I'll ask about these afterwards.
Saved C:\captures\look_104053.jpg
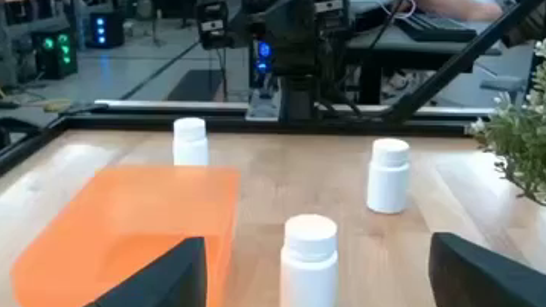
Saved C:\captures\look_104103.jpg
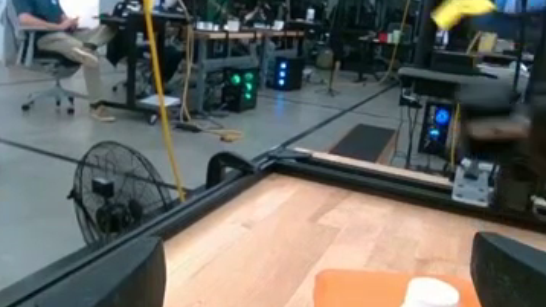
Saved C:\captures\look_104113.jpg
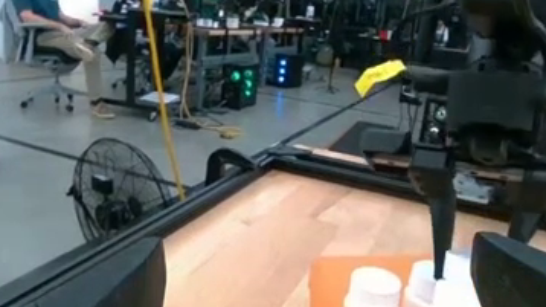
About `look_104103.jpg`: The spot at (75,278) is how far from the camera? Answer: 8.2 cm
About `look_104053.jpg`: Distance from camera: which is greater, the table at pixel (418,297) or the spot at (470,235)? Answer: the spot at (470,235)
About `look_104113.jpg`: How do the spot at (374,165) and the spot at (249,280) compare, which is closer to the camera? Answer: the spot at (374,165)
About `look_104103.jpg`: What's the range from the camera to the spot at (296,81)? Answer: 551.9 cm
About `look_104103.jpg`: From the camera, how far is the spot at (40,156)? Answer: 335.8 cm
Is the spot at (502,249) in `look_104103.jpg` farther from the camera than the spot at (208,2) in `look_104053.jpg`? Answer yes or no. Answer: no
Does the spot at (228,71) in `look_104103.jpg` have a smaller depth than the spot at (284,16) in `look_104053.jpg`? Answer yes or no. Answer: no
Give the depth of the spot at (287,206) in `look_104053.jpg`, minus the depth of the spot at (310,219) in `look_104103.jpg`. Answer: -11.9 cm
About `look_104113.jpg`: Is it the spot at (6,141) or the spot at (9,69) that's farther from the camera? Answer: the spot at (9,69)
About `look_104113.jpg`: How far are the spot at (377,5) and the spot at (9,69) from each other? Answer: 403.3 cm
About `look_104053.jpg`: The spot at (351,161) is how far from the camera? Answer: 64.0 cm
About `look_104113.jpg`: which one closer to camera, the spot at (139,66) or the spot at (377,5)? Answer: the spot at (139,66)
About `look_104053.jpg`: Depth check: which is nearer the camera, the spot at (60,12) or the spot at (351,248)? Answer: the spot at (351,248)
